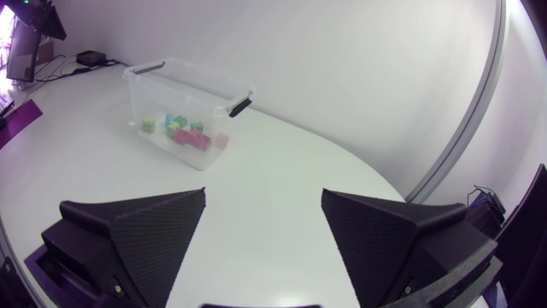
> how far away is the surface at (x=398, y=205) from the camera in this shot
5.7cm
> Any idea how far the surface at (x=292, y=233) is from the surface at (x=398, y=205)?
34.2cm
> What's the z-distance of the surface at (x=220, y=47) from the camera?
68.5cm
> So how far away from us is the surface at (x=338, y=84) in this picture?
66.4cm
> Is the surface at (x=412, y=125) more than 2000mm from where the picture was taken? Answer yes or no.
no
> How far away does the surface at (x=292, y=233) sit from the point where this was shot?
36.1cm
